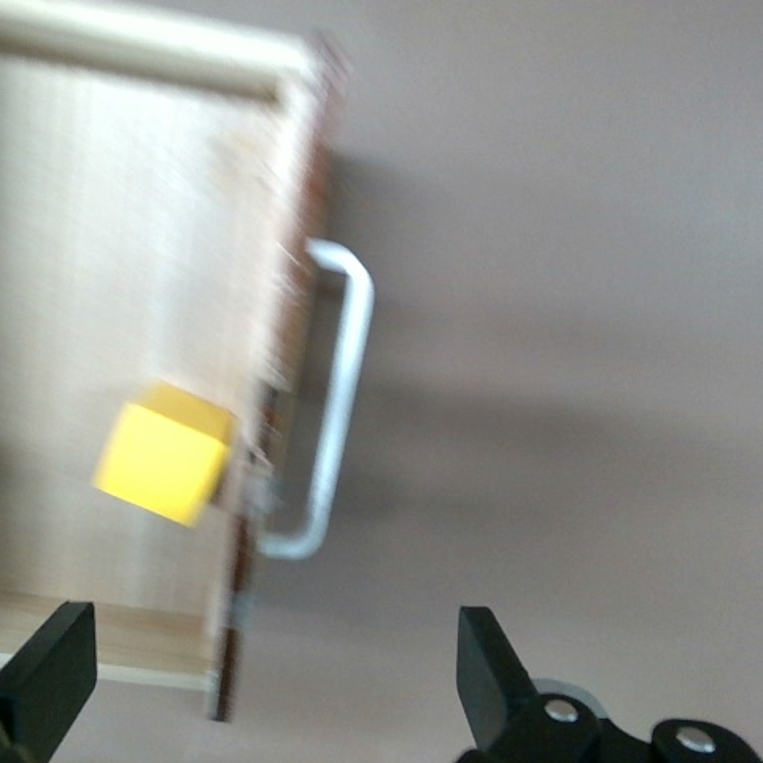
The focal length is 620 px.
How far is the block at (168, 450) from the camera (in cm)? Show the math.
Physical size: about 6.7 cm
Opposite edges: (143, 509), (193, 394)
Size in the image = sqrt((193 - 143)^2 + (509 - 394)^2) = 125 px
Depth = focal length * physical size / size in the image = 620 * 6.7 / 125 = 33.2 cm
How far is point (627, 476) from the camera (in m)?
0.477
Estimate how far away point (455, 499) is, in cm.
48.5
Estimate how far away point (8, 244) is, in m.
0.315
